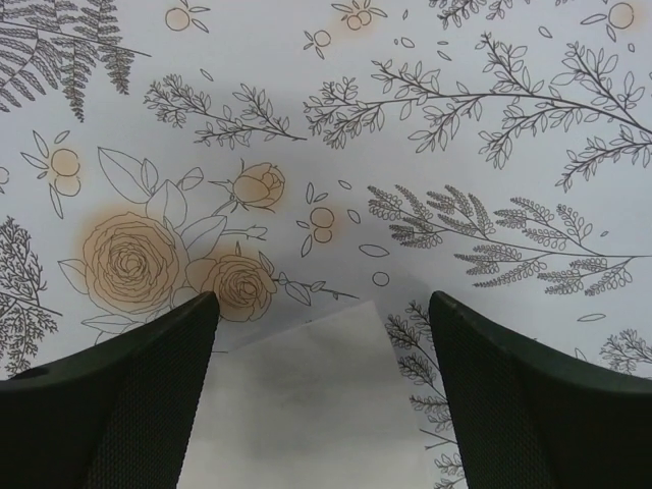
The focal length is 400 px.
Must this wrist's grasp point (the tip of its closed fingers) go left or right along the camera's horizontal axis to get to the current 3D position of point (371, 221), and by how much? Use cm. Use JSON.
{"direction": "right", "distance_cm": 1.8}

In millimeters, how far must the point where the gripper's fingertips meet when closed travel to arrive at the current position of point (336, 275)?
11

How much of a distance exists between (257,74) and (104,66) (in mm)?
55

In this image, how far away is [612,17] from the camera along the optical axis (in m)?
0.142

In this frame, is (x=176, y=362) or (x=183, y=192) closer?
(x=176, y=362)

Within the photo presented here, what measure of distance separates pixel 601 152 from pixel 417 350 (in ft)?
0.334

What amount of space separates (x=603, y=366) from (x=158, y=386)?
0.540 feet

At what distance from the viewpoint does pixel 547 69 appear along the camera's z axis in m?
0.144

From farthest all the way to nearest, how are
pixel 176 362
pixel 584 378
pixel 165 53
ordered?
pixel 165 53
pixel 176 362
pixel 584 378

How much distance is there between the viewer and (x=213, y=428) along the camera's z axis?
0.160 meters

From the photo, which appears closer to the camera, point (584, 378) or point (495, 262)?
point (584, 378)

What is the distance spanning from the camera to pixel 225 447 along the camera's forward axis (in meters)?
0.161

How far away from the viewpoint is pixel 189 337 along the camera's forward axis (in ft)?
0.394

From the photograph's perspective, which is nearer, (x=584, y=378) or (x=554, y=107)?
(x=584, y=378)

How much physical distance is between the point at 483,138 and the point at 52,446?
15.0cm

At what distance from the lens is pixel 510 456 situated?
0.278 feet

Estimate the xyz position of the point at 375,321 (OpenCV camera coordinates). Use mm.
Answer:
(19, 28, 155)

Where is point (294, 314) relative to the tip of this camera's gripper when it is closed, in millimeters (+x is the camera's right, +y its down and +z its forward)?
(-11, 6, 5)

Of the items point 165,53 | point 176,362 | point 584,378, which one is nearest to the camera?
point 584,378

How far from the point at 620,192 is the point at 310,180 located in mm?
118

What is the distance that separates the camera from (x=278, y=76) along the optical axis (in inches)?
5.63

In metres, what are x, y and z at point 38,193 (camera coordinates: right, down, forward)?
(-0.107, -0.021, 0.147)

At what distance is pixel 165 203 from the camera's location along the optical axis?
5.83 inches

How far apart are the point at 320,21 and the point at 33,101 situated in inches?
4.22

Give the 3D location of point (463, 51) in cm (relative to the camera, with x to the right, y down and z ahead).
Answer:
(4.9, -7.1, 14.3)

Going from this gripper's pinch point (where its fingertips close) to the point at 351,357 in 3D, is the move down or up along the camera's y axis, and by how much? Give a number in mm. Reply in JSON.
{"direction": "down", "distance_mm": 23}

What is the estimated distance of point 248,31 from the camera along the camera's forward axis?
0.141 m
